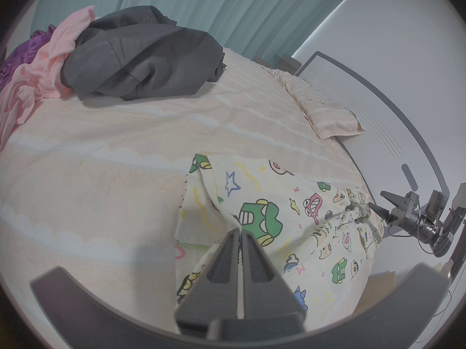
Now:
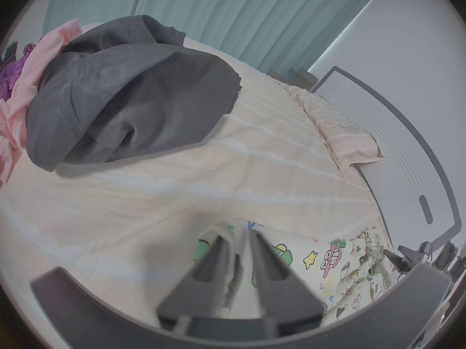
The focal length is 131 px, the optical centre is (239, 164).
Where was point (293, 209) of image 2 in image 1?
[271, 146]
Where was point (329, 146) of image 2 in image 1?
[309, 118]
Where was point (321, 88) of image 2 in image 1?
[304, 72]
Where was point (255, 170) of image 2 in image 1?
[238, 116]
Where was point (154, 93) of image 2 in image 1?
[168, 52]
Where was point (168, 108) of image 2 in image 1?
[175, 64]
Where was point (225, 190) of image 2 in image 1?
[214, 121]
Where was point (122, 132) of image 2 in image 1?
[147, 71]
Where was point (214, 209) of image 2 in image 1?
[207, 130]
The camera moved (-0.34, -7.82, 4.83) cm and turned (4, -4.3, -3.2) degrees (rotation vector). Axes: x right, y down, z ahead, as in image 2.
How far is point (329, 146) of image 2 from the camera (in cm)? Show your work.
Match in image 1: (309, 118)
Lens distortion: too large to triangulate
Estimated depth ~ 50.3 cm
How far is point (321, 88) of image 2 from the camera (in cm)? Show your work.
Match in image 1: (304, 72)
Lens distortion: too large to triangulate
Estimated depth ~ 96.1 cm
